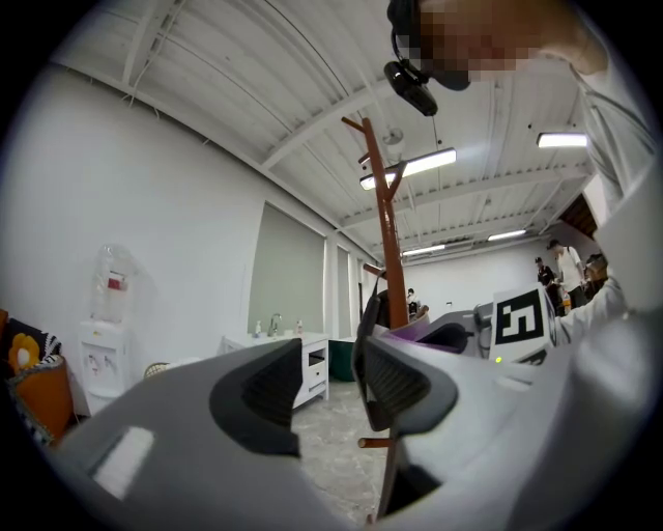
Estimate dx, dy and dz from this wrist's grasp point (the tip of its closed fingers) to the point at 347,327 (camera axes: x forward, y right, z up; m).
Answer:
(3.252, 0.239, -1.359)

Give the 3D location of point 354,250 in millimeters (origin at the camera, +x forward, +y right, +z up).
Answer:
(4115, 486, 373)

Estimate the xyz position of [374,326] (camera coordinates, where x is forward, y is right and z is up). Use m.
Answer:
(0.282, 0.072, -0.118)

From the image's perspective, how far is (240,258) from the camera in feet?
4.88

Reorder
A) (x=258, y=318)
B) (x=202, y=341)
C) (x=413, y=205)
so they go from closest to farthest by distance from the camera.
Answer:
1. (x=202, y=341)
2. (x=258, y=318)
3. (x=413, y=205)

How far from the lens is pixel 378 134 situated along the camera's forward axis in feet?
4.74

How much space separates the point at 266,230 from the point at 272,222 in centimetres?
18.4

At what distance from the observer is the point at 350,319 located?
3524 millimetres

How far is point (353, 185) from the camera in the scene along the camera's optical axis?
227.8cm

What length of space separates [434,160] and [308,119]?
1434 millimetres

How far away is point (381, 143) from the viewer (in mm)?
1561

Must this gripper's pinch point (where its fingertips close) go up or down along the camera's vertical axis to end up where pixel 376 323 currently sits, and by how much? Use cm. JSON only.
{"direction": "down", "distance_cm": 6.0}

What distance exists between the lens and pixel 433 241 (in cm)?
365.1

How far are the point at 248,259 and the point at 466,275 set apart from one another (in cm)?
538.5

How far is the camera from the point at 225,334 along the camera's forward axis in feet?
3.90

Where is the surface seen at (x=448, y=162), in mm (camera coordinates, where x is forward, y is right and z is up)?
(1359, 1262, 1159)

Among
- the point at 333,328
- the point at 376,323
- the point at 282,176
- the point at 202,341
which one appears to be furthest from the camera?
the point at 333,328

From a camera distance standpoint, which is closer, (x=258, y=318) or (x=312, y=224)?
(x=258, y=318)

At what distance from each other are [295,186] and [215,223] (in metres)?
1.26

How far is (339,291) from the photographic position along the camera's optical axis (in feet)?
10.90

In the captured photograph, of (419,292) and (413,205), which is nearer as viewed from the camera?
(413,205)

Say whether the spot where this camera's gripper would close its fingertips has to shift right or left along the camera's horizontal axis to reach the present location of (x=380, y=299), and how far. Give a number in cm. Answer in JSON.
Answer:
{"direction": "right", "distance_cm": 7.8}

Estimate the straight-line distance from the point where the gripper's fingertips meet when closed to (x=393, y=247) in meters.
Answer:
0.22

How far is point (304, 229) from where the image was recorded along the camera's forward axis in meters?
2.66

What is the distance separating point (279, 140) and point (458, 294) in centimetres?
543.9

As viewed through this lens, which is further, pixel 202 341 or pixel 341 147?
pixel 341 147

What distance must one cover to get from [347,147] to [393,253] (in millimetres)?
1950
